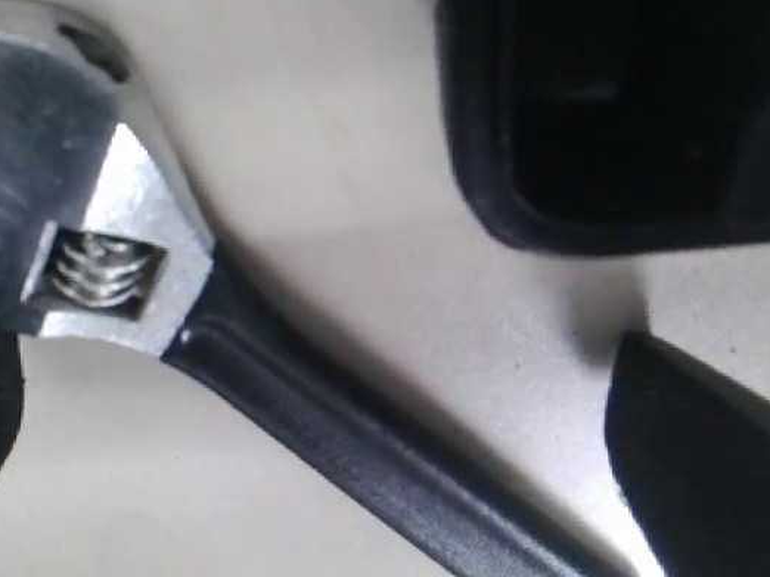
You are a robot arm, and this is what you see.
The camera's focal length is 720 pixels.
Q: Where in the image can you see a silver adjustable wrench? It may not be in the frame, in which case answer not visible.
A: column 50, row 208
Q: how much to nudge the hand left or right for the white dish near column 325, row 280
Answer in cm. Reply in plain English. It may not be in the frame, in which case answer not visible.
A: not visible
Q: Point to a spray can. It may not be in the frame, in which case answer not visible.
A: not visible
